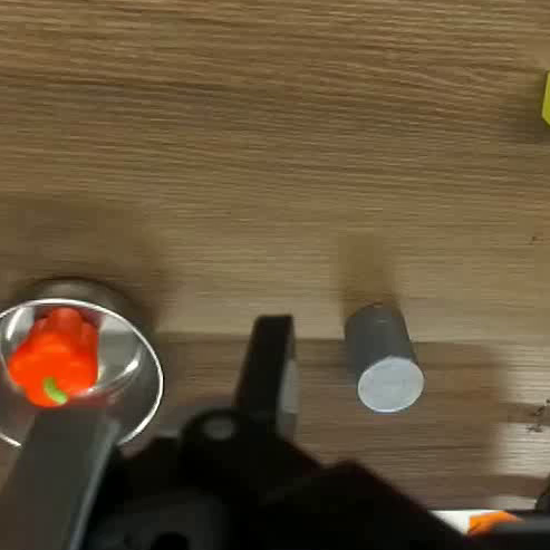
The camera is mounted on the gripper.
**Would the pepper located at column 54, row 358 make it through a 2.3 cm-wide passage?**
No

**distance camera the pepper located at column 54, row 358
Round it.**
49 cm

